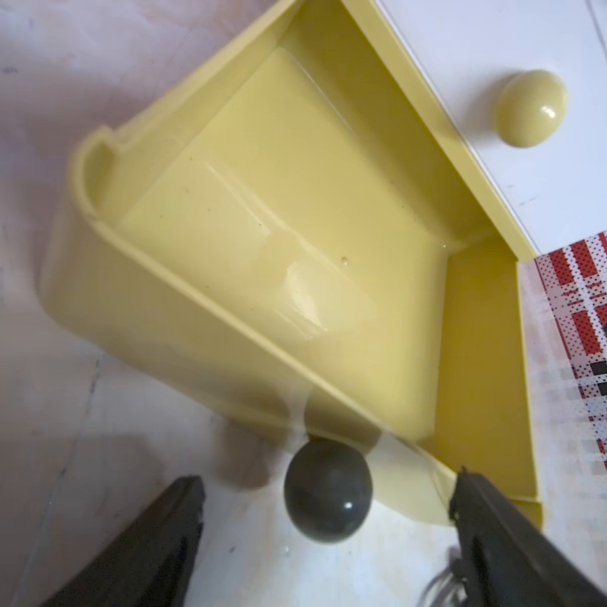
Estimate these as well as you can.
Query: Suppose the image is rotated 180 degrees. Which of the dark knob near [328, 489] or the yellow knob near [533, 97] would end up nearer the bottom edge?
Result: the yellow knob
Query: Numbering the items starting from the image's left edge, which gets number 1, the yellow knob near [533, 97] or the dark knob near [328, 489]?
Result: the dark knob
Query: If I tell someone standing where the camera is to look right of the yellow knob near [533, 97] to find the dark knob near [328, 489], is that correct advice?
Result: no
